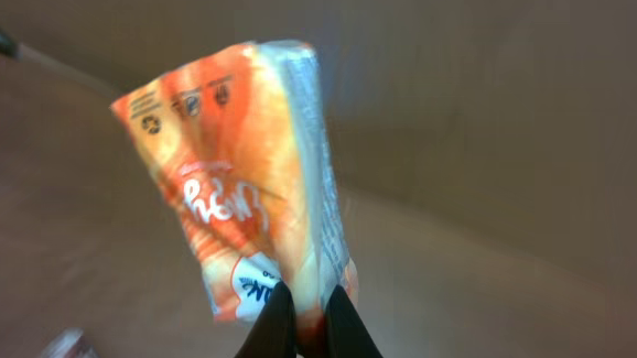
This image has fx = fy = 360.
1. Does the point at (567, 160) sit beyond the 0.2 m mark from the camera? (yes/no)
Yes
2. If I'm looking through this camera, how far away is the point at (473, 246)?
About 50.3 cm.
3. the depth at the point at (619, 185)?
The camera is 37.3 cm from the point at (619, 185).
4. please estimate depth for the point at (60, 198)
It's roughly 48.6 cm from the lens.
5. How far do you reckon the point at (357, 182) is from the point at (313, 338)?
They're about 46.1 cm apart.
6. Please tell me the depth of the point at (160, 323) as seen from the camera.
Around 41.3 cm.
